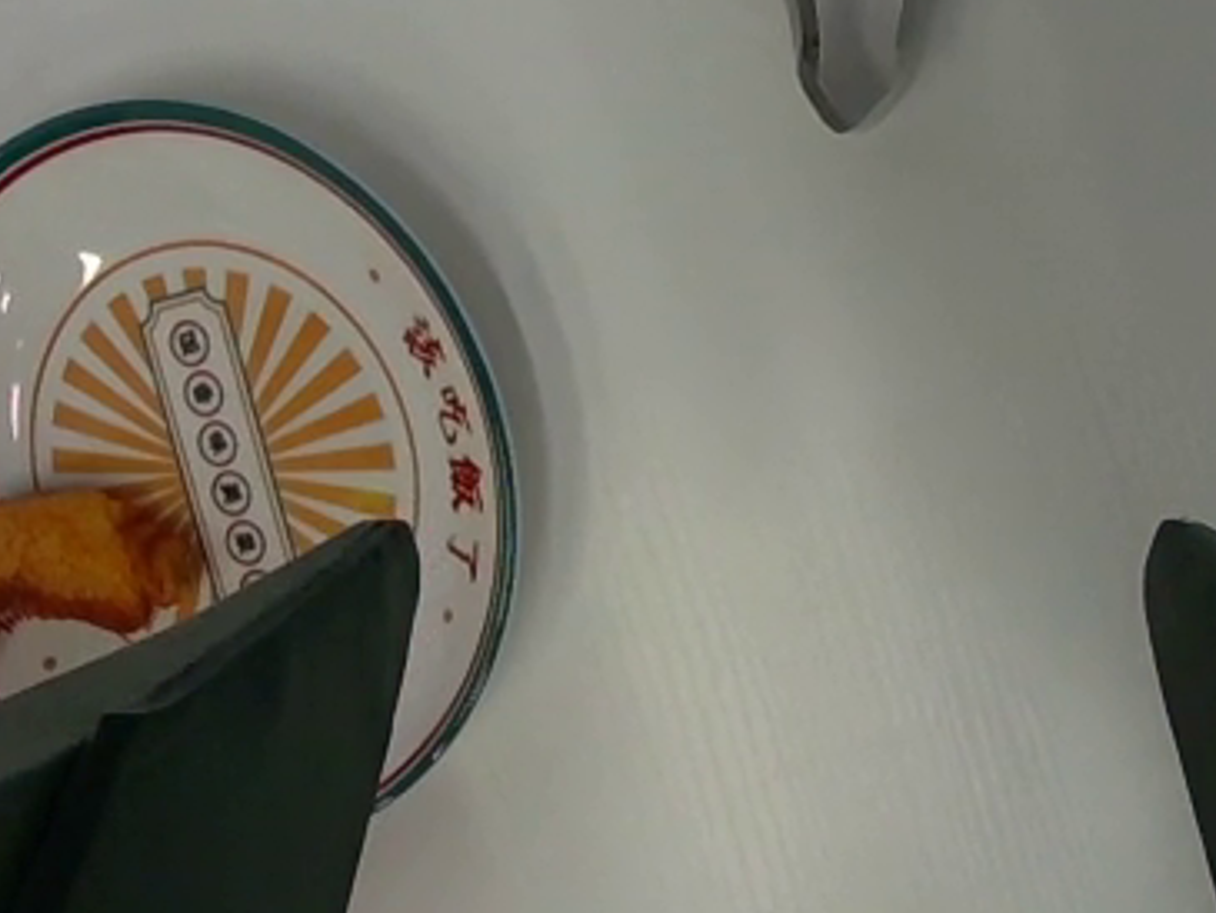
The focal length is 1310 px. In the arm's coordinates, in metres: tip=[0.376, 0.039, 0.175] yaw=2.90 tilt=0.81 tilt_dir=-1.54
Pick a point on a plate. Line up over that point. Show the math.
Plate: at (161, 308)
Spot straight below the gripper: (972, 396)
Error right in the picture: about -0.219 m
Error up in the picture: about 0.019 m
Picture right, in the arm's axes = (cos(yaw), sin(yaw)) = (cos(2.90), sin(2.90)) = (-0.971, 0.239)
Picture up, in the arm's axes = (-sin(yaw), cos(yaw)) = (-0.239, -0.971)
Move = error right * picture right + error up * picture up = -0.219 * (-0.971, 0.239) + 0.019 * (-0.239, -0.971) = (0.208, -0.071) m
New position = tip + move = (0.376, 0.039) + (0.208, -0.071) = (0.584, -0.032) m
Distance to move = sqrt(0.208^2 + (-0.071)^2) = 0.220 m
Already lined up (within 0.02 m)? 0.220 >= 0.02, so no
